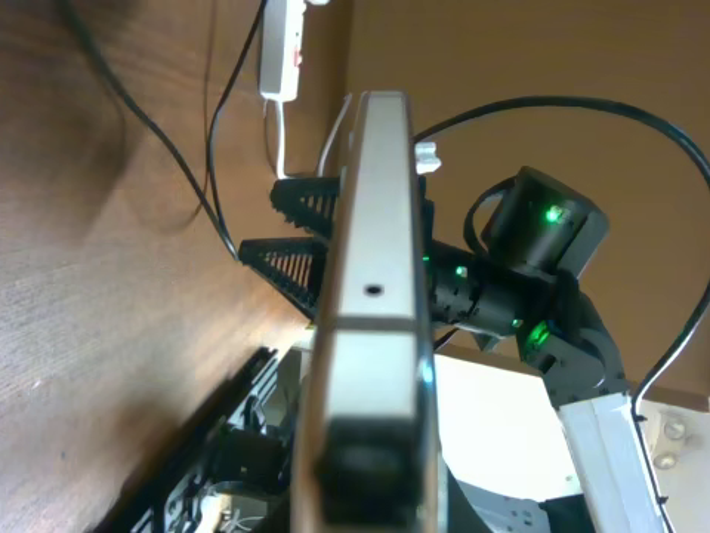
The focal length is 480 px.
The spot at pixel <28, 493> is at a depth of 28.8 cm.
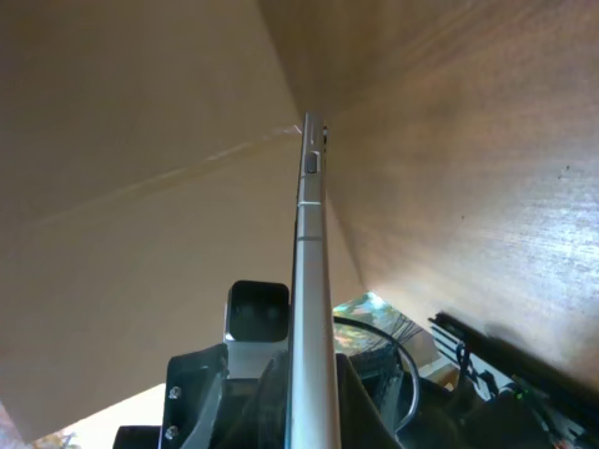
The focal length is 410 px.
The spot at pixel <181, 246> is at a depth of 85.7 cm.
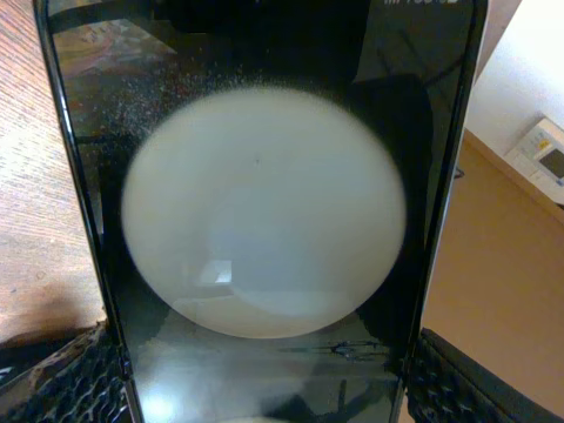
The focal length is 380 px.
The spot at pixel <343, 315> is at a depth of 9.1 cm.
